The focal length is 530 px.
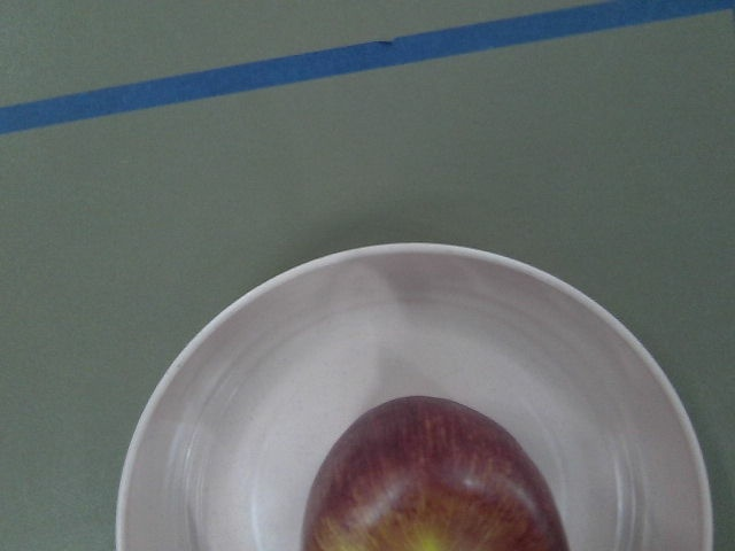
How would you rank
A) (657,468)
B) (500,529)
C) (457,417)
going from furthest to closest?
(657,468), (457,417), (500,529)

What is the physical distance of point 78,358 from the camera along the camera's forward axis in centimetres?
20.2

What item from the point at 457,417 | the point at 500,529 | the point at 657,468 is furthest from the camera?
the point at 657,468

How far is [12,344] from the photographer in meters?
0.202

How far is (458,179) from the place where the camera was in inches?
7.76

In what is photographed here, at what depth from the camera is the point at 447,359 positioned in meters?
0.196

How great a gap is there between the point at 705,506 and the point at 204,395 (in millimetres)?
175

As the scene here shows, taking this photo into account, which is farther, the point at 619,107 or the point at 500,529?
the point at 619,107

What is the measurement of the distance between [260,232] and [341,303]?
0.042 meters

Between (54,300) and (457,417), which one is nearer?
(457,417)

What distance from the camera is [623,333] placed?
0.175 m

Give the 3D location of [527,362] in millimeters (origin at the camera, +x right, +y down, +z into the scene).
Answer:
(58, 31, 193)

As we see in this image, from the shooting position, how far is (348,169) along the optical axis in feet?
0.647

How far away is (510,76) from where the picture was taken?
0.640 ft

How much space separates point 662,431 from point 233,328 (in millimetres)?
149

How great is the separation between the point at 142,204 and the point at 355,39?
0.326ft

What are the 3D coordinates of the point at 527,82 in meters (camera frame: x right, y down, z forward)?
(0.059, -0.072, 0.195)

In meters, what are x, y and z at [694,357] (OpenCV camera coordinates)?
(0.122, 0.030, 0.199)

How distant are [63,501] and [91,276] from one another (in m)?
0.088

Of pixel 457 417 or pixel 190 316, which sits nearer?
pixel 457 417

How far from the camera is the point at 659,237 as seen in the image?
0.197 metres

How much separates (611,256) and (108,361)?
193 millimetres

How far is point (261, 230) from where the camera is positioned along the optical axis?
7.83 inches
